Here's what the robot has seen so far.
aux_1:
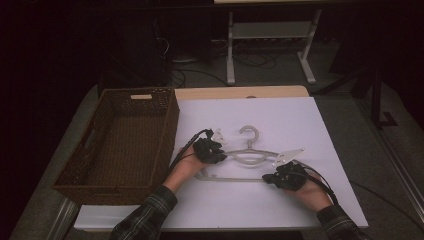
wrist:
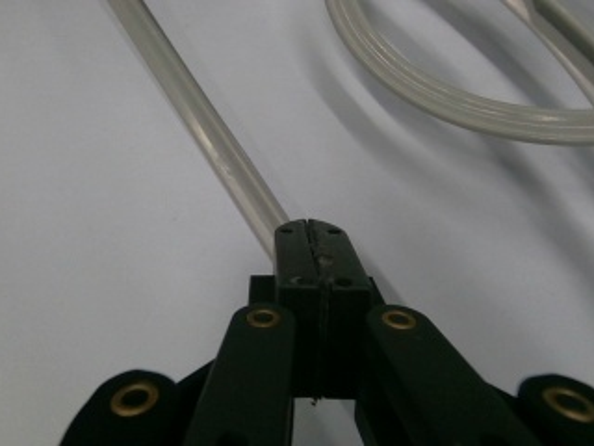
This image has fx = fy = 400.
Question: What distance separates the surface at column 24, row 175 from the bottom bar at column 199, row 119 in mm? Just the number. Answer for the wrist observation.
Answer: 66

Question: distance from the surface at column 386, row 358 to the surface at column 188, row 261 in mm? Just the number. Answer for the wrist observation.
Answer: 64

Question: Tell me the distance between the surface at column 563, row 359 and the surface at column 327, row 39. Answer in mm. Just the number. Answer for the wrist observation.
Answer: 123

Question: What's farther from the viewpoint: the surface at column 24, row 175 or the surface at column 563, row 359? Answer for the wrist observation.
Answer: surface at column 24, row 175

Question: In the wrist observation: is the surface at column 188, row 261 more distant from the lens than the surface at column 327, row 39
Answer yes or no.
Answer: no

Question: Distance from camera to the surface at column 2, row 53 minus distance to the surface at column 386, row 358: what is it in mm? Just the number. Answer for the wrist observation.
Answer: 88

